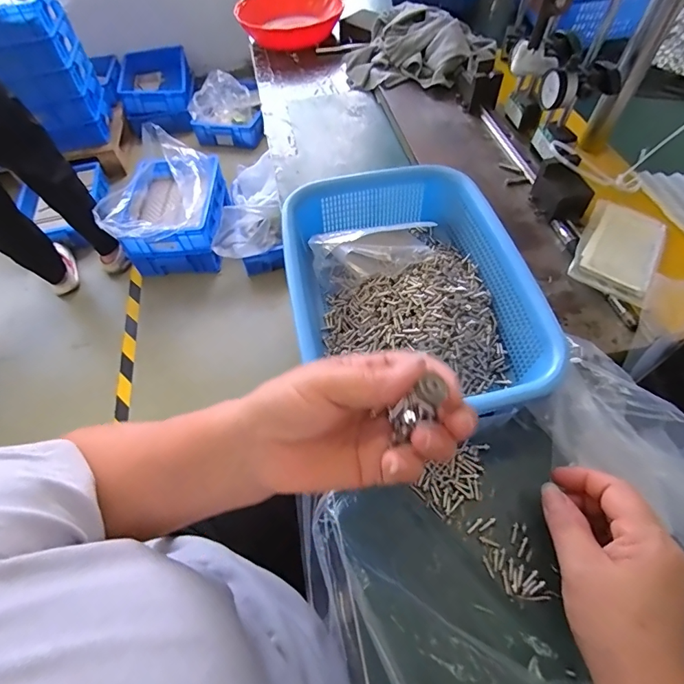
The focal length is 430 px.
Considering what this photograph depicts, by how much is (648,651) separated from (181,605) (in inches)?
9.81

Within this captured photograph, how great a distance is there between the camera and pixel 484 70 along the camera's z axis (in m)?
0.594

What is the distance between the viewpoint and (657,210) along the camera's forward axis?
497 mm

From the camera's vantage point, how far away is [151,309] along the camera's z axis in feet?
4.888

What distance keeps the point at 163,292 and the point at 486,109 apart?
4.138 ft

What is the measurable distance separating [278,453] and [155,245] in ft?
4.508

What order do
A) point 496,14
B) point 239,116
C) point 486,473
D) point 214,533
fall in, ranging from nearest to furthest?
1. point 486,473
2. point 214,533
3. point 496,14
4. point 239,116

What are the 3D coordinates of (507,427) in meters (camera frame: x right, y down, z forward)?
(0.139, 0.071, 0.367)

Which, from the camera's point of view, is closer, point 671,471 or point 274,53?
point 671,471

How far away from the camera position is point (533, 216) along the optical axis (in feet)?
1.665

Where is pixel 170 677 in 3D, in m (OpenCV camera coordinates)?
(-0.079, 0.153, 0.196)

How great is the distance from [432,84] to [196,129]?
5.523 feet

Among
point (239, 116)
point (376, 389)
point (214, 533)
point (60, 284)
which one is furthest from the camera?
point (239, 116)

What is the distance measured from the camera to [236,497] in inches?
10.55

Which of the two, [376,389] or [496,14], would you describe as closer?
[376,389]

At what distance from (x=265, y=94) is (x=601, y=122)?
0.524 meters

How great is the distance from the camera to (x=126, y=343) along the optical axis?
1401 millimetres

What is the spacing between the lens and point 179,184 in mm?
1487

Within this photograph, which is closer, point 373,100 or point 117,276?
point 373,100

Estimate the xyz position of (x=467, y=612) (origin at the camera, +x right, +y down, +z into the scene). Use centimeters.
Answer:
(8.6, 18.7, 30.3)

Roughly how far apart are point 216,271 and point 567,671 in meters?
1.480

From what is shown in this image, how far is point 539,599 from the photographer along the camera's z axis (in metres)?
0.306

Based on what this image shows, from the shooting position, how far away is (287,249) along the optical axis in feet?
1.489
